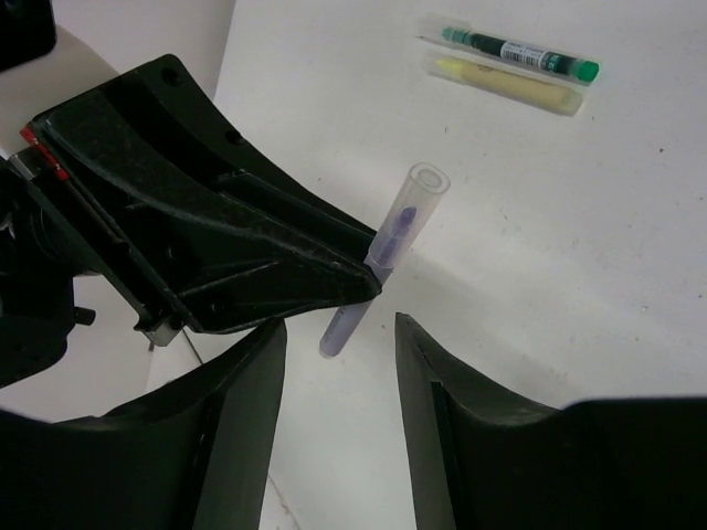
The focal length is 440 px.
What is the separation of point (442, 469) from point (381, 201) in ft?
0.912

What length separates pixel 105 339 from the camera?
70.7cm

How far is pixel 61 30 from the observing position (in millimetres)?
165

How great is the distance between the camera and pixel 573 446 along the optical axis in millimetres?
36

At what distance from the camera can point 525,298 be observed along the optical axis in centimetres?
24.3

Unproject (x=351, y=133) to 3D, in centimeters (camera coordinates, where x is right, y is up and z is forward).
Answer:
(-0.3, 11.5, 37.3)

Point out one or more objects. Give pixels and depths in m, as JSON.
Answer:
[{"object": "pale yellow marker", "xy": [508, 87], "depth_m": 0.257}, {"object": "green pen", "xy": [519, 52], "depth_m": 0.244}]

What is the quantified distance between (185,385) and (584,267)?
20.1 centimetres

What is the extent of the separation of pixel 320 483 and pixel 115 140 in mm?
329

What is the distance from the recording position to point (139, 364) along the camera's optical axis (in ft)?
2.481

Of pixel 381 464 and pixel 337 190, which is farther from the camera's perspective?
pixel 337 190

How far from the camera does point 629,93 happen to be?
0.208m

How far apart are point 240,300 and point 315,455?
0.836ft

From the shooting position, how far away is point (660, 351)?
19.2cm

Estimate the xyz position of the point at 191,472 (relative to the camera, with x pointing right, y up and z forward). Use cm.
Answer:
(-2.6, -3.2, 6.7)

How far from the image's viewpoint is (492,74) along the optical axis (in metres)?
0.265

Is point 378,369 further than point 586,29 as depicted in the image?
Yes

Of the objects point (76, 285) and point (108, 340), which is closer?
point (76, 285)
